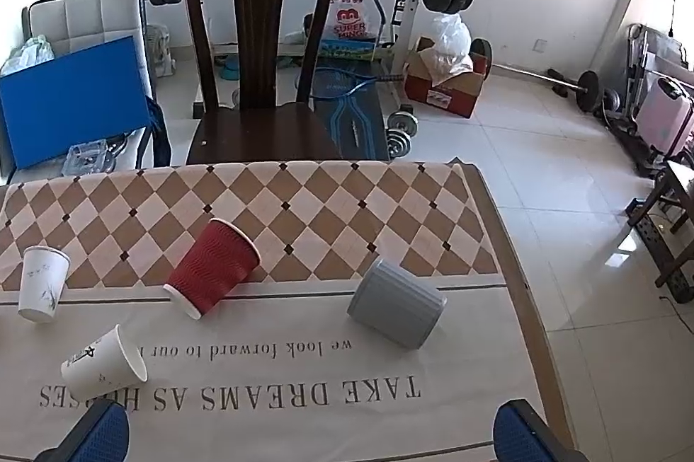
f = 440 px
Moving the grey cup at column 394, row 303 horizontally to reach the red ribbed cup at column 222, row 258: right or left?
left

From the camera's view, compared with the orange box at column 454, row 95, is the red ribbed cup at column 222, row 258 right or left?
left

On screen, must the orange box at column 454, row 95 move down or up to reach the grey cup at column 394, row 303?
down

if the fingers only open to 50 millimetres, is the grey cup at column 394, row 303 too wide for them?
yes

